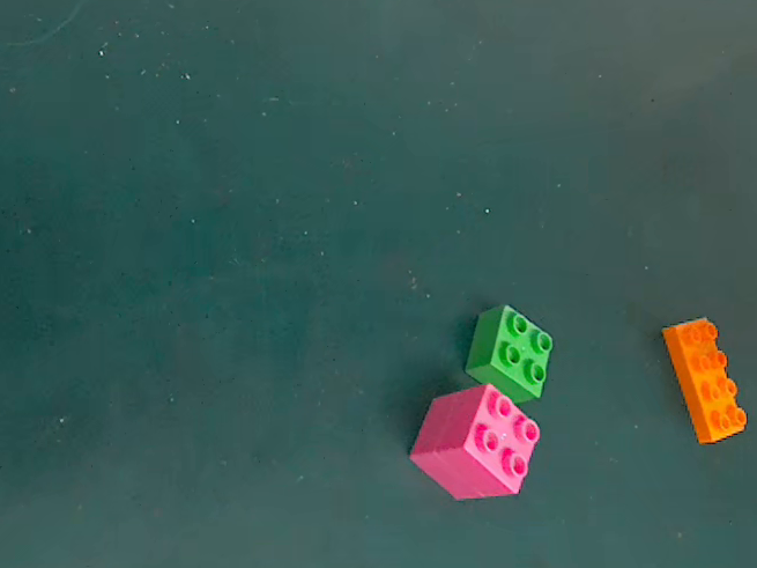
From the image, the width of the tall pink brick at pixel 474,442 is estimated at 4.5 centimeters.
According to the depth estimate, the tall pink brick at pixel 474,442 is 31.4 centimeters from the camera.
